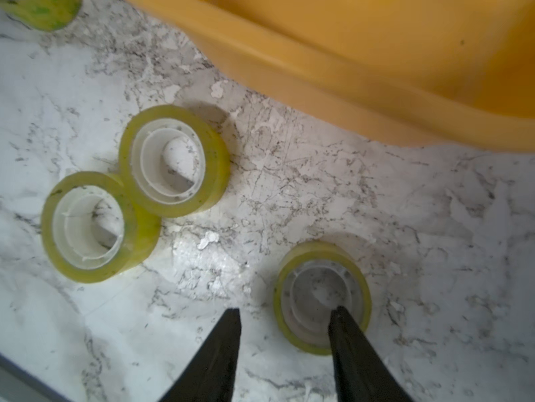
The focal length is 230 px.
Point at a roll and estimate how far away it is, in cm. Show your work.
Location: (91, 252)
Edge pixels: (55, 267), (127, 195)
Apparent size = sqrt((127 - 55)^2 + (267 - 195)^2) = 102 px
True size ≈ 4.7 cm
Distance = focal length * true size / apparent size = 230 * 4.7 / 102 = 10.6 cm
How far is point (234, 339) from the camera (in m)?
0.088
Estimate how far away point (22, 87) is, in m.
0.125
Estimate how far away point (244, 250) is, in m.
0.116
